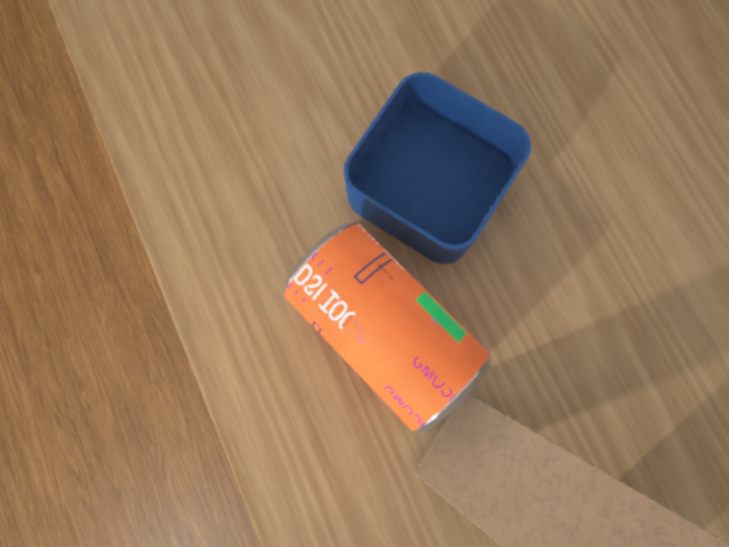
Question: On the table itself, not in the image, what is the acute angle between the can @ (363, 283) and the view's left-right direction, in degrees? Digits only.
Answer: 46

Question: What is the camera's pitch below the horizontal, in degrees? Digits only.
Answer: 79

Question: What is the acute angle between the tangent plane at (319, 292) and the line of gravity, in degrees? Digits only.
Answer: 60

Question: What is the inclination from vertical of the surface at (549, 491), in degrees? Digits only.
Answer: 44

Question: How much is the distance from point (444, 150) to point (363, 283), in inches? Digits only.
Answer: 5

